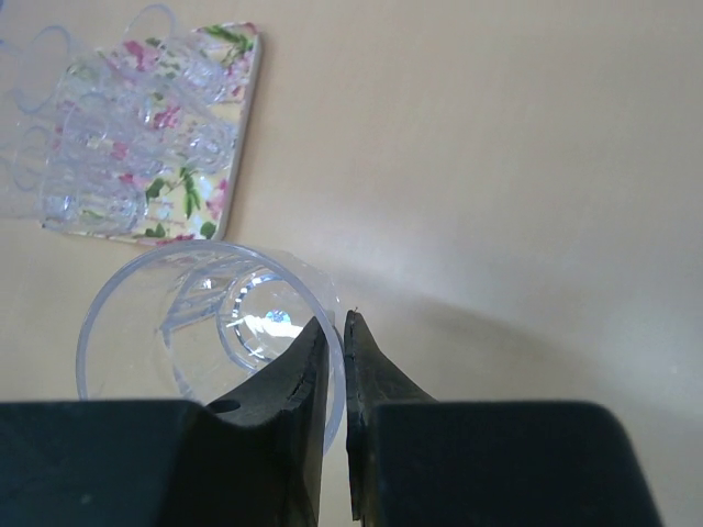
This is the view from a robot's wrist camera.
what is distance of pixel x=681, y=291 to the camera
That's 0.231 m.
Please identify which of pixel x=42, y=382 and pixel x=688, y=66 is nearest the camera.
Pixel x=688, y=66 is closer to the camera.
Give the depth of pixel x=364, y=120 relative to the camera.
Roughly 0.336 m from the viewpoint.
